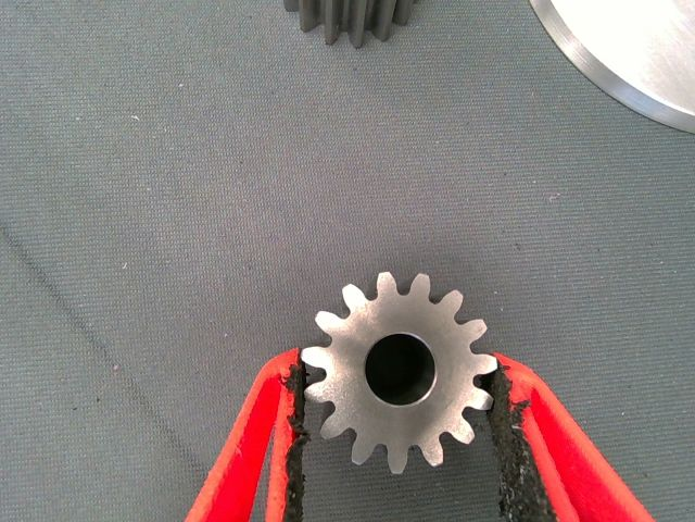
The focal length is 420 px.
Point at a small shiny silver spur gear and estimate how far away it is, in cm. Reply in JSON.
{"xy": [402, 367], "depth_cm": 9.4}
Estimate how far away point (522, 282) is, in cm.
11.9
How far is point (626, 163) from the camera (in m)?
0.127
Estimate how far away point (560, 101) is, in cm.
12.8
